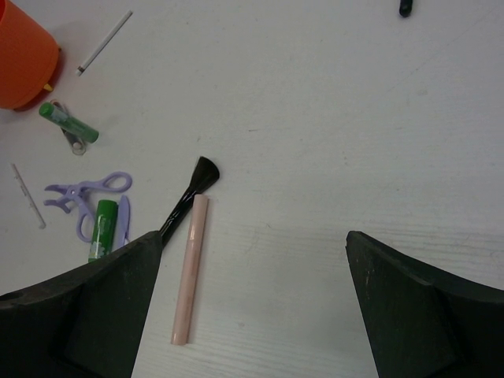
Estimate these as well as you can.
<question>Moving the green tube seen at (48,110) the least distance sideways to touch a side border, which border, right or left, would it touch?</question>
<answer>Left.</answer>
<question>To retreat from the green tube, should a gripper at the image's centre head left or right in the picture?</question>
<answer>Right.</answer>
